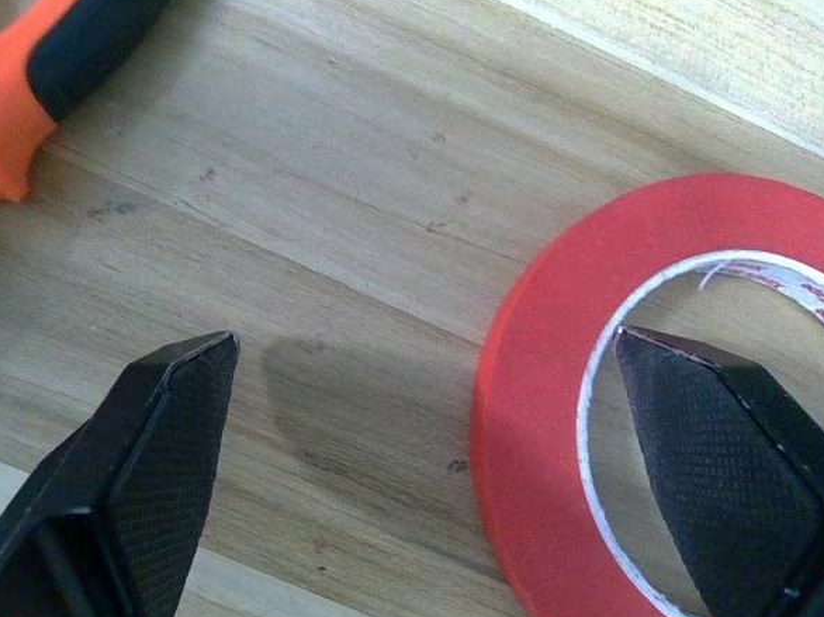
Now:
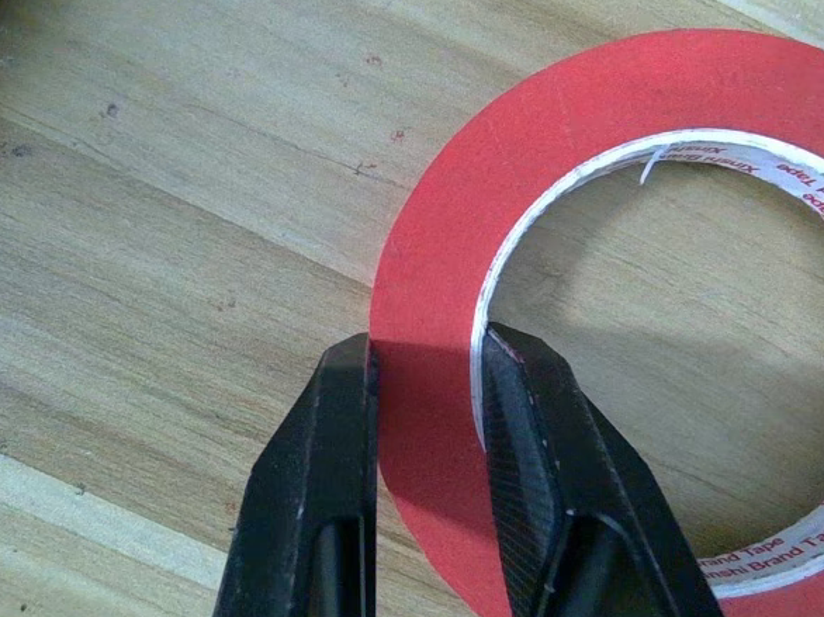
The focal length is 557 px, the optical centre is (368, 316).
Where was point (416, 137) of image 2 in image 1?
[478, 201]
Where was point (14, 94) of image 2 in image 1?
[123, 159]
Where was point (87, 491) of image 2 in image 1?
hidden
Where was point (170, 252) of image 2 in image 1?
[262, 299]
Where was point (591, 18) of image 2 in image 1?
[610, 109]
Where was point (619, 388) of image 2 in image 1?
hidden
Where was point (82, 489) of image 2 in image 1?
hidden
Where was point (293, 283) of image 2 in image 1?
[376, 327]
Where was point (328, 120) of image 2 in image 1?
[401, 185]
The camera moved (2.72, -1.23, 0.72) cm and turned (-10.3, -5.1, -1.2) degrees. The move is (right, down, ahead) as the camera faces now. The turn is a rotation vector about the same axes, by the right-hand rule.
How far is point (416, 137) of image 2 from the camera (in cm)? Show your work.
Match in image 1: (478, 201)
Lens distortion: small
Corrected for the turn = (478, 201) rotated by (10.3, 5.1, 1.2) degrees = (542, 90)
Disparity in x = 542 − 416 = 126 px
Pixels from centre = 542 − 368 = 174 px
Depth = (focal length × move right − pixels from centre × move ahead) / disparity = (557 × 2.72 − 174 × 0.72) / 126 = (1515.04 − 125.28) / 126 = 1389.76 / 126 = 11.0 cm
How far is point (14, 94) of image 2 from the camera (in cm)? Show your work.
Match in image 1: (123, 159)
Lens distortion: small
Corrected for the turn = (123, 159) rotated by (10.3, 5.1, 1.2) degrees = (170, 47)
Disparity in x = 170 − 14 = 156 px
Pixels from centre = 170 − 368 = -198 px
Depth = (focal length × move right − pixels from centre × move ahead) / disparity = (557 × 2.72 − (-198) × 0.72) / 156 = (1515.04 − (-142.56)) / 156 = 1657.6 / 156 = 10.6 cm
